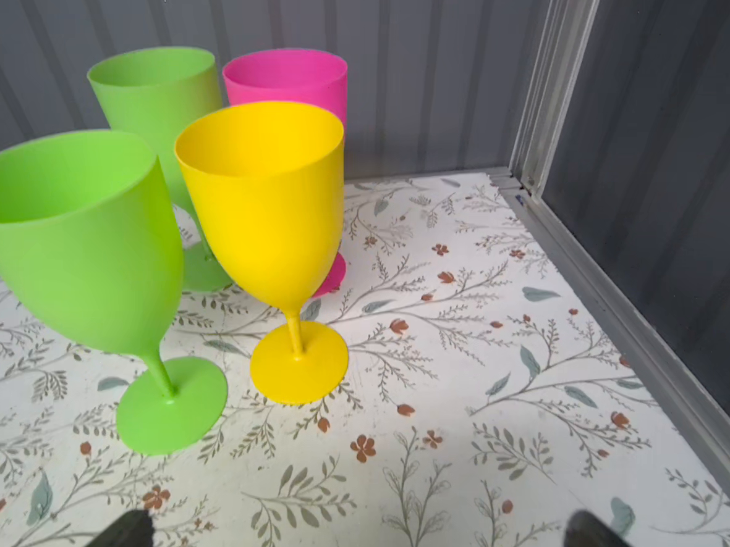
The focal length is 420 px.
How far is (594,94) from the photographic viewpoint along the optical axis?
0.46 m

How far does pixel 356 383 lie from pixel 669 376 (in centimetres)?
24.6

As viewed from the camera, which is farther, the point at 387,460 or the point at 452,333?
the point at 452,333

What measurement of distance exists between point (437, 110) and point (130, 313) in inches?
17.06

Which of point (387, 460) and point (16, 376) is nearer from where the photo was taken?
point (387, 460)

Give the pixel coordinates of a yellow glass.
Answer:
(261,204)

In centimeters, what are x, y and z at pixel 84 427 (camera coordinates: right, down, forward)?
(-19.0, 9.9, 27.4)

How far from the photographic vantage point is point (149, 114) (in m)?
0.27

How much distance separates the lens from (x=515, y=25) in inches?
18.90

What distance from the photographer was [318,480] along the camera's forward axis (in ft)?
0.82

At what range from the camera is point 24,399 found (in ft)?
0.95

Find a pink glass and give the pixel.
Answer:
(288, 79)

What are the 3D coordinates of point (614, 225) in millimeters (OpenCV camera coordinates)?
(259, -45, 440)

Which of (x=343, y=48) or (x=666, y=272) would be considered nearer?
(x=666, y=272)

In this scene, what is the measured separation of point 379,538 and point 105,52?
487mm

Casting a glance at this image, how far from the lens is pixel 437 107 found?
0.52 m

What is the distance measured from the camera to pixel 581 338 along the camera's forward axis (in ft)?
1.09

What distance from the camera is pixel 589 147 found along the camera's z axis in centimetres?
47.3

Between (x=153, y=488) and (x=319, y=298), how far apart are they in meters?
0.18
